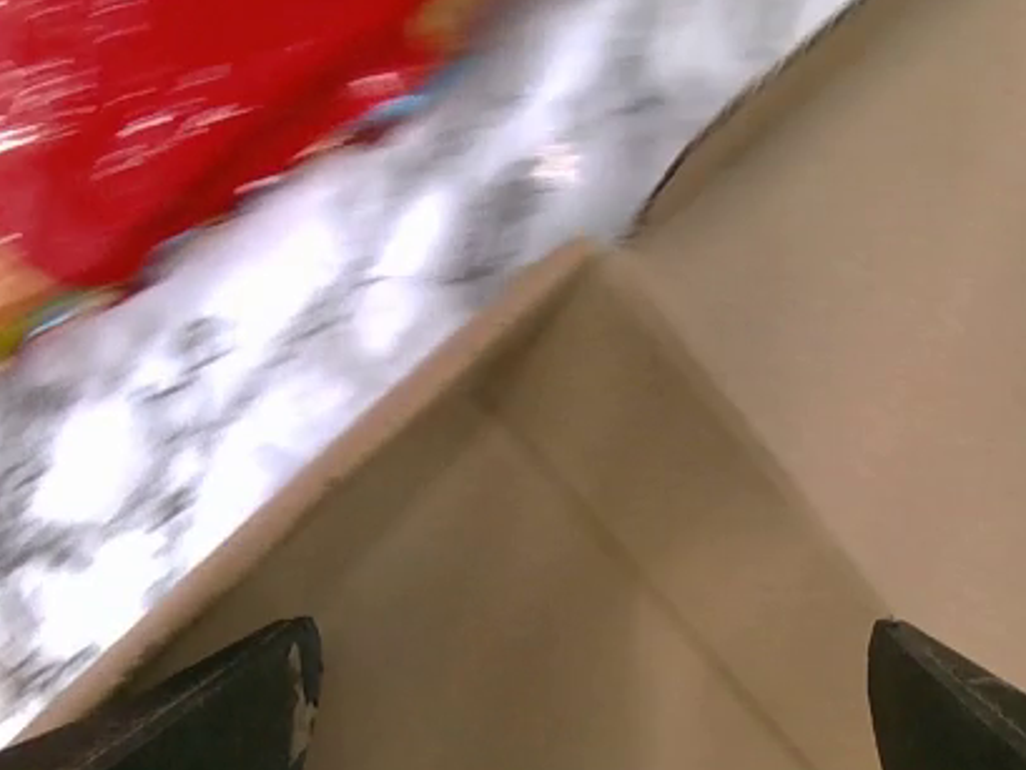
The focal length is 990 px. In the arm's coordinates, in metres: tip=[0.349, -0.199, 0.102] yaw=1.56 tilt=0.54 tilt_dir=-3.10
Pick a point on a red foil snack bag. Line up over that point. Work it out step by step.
Red foil snack bag: pixel (58, 86)
Where the gripper would land: (616, 481)
Error right in the image ≈ -0.088 m
Error up in the image ≈ 0.081 m
Image right, in the arm's axes = (cos(yaw), sin(yaw)) = (cos(1.56), sin(1.56)) = (0.011, 1.000)
Image up, in the arm's axes = (-sin(yaw), cos(yaw)) = (-1.000, 0.011)
Move = error right × image right + error up × image up = -0.088 × (0.011, 1.000) + 0.081 × (-1.000, 0.011) = (-0.082, -0.087) m
New position = tip + move = (0.349, -0.199) + (-0.082, -0.087) = (0.267, -0.286) m
Length of the move = √((-0.082)² + (-0.087)²) = 0.120 m
Lined up already (within 0.02 m)? 0.120 ≥ 0.02, so no
